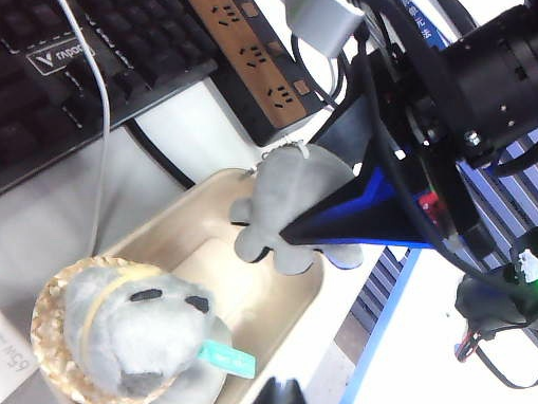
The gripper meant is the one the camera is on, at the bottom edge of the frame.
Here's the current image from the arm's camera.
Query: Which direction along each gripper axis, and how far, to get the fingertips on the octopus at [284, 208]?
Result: Move 0.6 in left, 1.9 in down and 5.8 in forward.
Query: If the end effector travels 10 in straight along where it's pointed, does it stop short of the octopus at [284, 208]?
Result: no
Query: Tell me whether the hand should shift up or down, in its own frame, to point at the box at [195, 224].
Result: To aim directly at the box at [195, 224], the end effector must shift, in its own frame, down.
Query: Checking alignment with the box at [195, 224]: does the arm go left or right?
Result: Going by the photo, left.
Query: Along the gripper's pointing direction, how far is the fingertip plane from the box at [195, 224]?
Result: I'd say 8.7 in.
